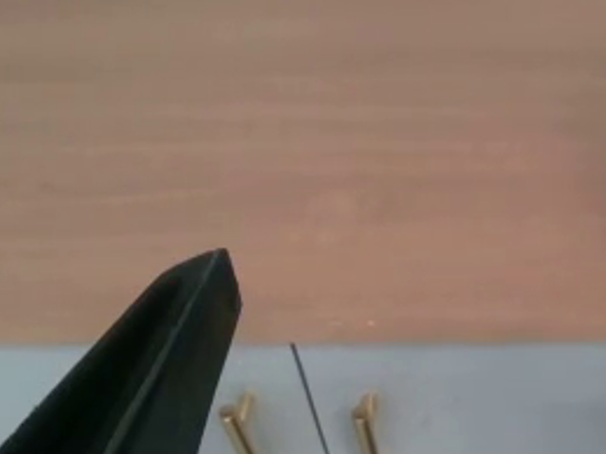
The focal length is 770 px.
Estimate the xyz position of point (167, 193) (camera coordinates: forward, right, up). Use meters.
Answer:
(0.523, -0.083, 0.020)

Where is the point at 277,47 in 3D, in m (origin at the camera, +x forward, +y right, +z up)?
(0.632, -0.016, 0.139)

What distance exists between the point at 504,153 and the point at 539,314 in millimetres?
138

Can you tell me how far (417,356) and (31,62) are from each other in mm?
420

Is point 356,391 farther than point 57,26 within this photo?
No

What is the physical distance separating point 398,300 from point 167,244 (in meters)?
0.150

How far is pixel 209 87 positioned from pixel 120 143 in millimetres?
79

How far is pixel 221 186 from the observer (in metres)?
0.520

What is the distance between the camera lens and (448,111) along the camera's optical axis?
538mm

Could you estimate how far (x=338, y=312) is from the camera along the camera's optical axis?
1.392ft

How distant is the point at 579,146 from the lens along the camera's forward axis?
0.490 metres

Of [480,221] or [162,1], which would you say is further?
[162,1]

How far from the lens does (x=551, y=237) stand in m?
0.437

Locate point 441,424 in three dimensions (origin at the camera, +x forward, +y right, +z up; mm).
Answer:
(471, 87, -125)

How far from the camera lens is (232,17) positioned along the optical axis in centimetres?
67.9

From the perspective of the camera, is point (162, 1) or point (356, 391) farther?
point (162, 1)

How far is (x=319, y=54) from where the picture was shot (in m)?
0.615

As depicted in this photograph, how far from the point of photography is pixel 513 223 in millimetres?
451

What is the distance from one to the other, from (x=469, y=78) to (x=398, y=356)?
0.244 metres

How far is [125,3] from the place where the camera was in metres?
0.721

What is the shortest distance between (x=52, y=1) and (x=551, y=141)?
467 mm
